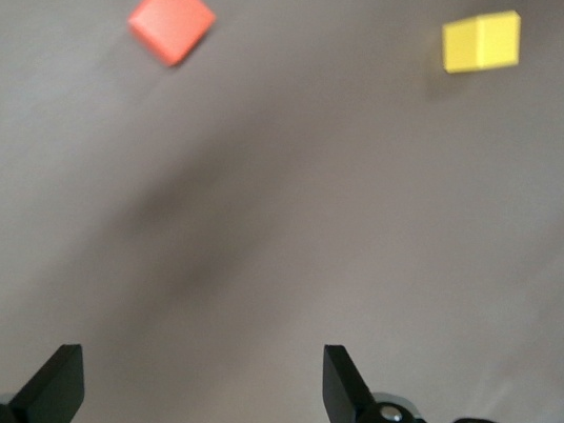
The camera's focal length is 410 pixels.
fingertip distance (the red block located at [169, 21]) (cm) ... 27.0
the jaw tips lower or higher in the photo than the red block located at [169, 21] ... lower
